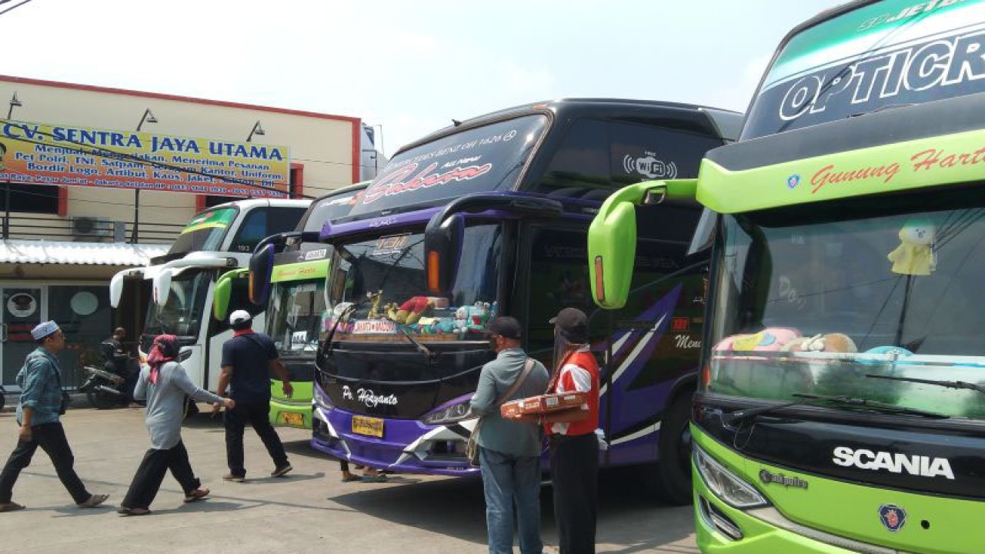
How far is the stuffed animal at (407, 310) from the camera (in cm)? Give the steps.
Edges: (388, 318), (431, 297)
True span ≈ 39.2 cm
Span in the image = sqrt((431 - 388)^2 + (318 - 297)^2) = 48 px
Focal length ≈ 930 px
Distance = focal length * true span / span in the image = 930 * 39.2 / 48 = 759.5 cm
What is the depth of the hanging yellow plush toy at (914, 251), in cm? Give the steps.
Edges: (911, 222), (911, 276)
True span ≈ 23.4 cm
Span in the image = 276 - 222 = 54 px
Distance = focal length * true span / span in the image = 930 * 23.4 / 54 = 403.0 cm
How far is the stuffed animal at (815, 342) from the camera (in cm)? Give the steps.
Edges: (783, 346), (856, 346)
True span ≈ 33.2 cm
Span in the image = 856 - 783 = 73 px
Distance = focal length * true span / span in the image = 930 * 33.2 / 73 = 423.0 cm
